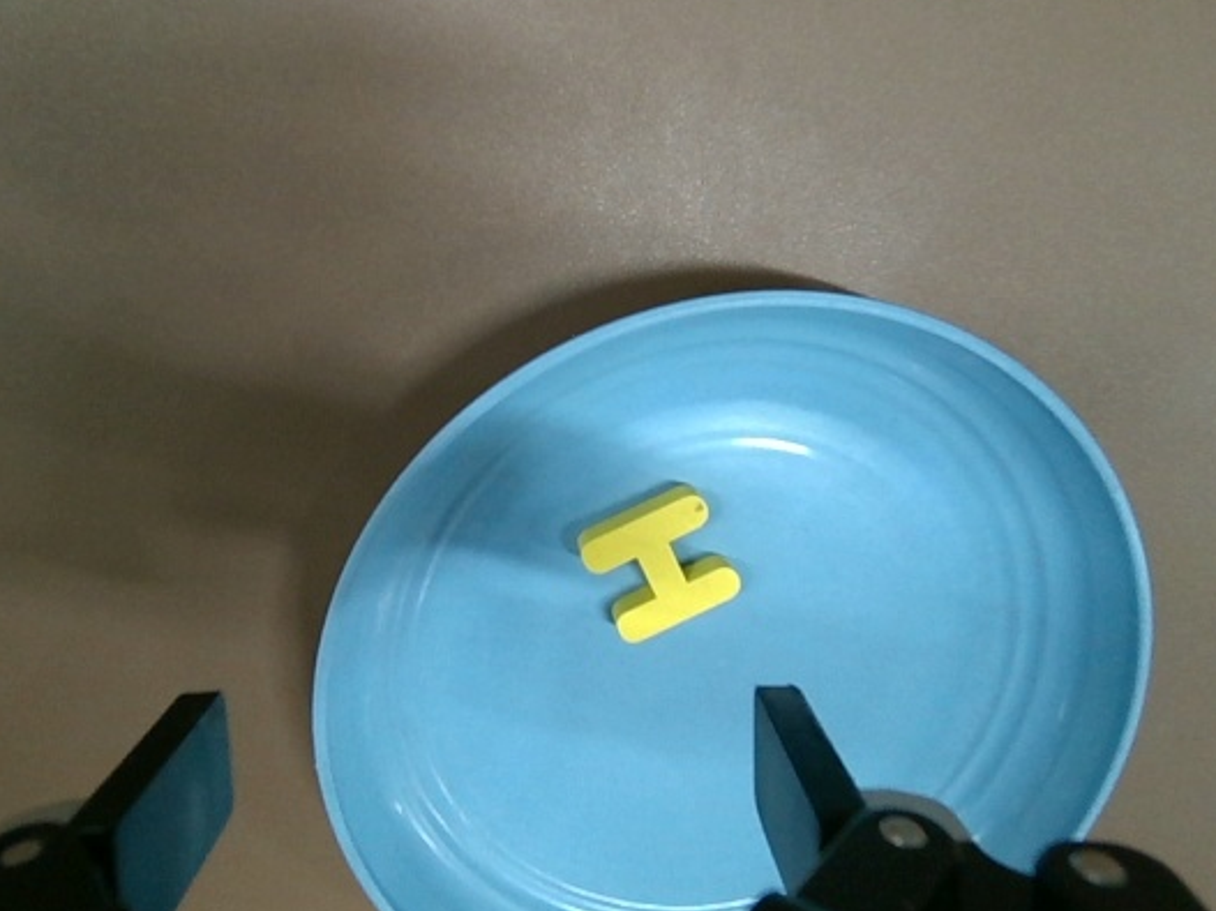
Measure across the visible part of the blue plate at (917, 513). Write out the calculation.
Real span ≈ 18.8 cm
Edge pixels: (315, 682), (1140, 535)
Apparent span = √((1140 − 315)² + (682 − 535)²) = 838 px
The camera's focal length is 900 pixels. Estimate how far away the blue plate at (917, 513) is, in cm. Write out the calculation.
Depth = focal length × real span / apparent span = 900 × 18.8 / 838 = 20.2 cm
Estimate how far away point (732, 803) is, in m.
0.235
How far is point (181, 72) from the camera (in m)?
0.182
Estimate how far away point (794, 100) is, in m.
0.197
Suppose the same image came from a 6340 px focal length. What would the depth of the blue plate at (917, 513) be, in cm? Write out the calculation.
Depth = focal length × real span / apparent span = 6340 × 18.8 / 838 = 142.2 cm
